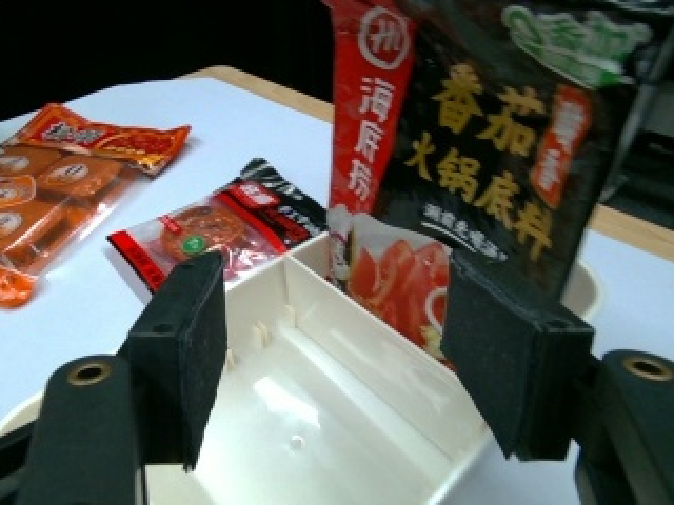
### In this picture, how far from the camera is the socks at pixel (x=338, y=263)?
No socks visible

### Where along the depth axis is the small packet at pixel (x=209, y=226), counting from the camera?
About 33.0 cm

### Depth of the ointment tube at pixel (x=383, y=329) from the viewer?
Not in the image

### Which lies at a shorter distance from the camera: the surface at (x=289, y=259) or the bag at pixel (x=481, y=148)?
The bag at pixel (x=481, y=148)

